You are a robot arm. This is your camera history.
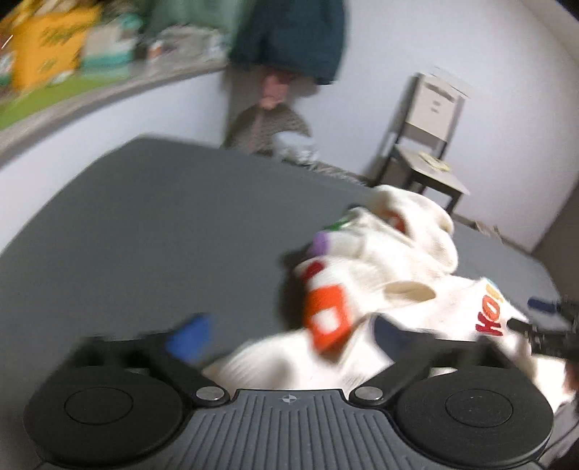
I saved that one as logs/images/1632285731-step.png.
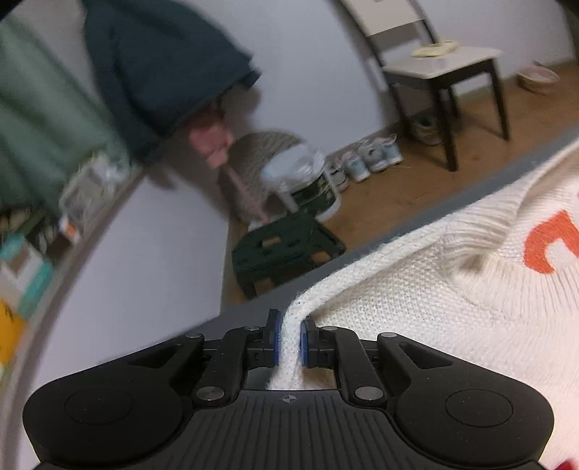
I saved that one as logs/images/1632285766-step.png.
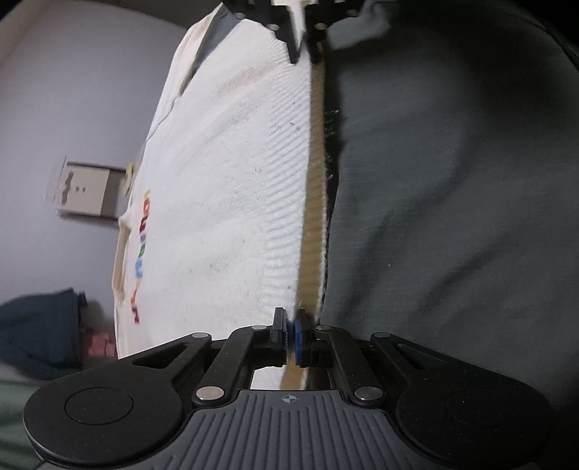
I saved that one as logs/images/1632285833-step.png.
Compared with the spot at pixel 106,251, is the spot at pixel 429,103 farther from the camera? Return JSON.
{"value": false}
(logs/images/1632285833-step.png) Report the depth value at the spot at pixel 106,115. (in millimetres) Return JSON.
{"value_mm": 1487}
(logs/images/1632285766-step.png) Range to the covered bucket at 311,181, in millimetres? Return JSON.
{"value_mm": 961}
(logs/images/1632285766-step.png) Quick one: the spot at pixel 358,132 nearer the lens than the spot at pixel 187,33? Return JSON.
{"value": false}
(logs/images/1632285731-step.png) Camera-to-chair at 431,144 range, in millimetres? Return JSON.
{"value_mm": 1497}
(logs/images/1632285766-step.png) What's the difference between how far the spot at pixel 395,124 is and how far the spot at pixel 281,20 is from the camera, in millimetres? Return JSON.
{"value_mm": 365}
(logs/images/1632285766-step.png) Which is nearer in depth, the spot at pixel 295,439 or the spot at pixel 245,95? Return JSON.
{"value": "spot at pixel 295,439"}
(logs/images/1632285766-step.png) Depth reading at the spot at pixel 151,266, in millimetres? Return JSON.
{"value_mm": 755}
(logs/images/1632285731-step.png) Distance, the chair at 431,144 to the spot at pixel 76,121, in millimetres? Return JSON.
{"value_mm": 1793}
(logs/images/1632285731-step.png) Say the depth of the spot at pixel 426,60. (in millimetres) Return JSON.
{"value_mm": 1186}
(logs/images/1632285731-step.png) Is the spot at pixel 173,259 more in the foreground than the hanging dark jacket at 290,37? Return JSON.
{"value": true}
